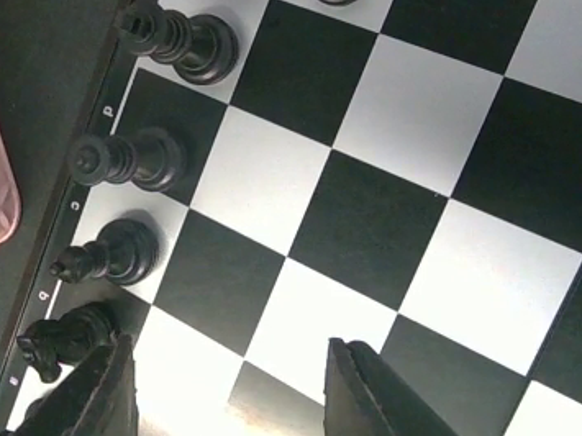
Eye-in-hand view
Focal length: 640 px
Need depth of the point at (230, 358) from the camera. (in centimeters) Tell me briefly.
Somewhere near 18.3 centimetres.
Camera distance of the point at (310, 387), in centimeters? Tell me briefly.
Close to 17.7 centimetres.
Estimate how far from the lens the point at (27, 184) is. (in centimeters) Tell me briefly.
Maybe 21.8 centimetres.
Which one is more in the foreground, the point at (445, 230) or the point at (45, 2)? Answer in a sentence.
It looks like the point at (445, 230) is nearer.
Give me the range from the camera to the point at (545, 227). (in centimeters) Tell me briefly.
Maybe 15.7 centimetres.
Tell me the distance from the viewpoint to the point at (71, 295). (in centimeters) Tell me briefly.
Estimated at 19.8 centimetres.
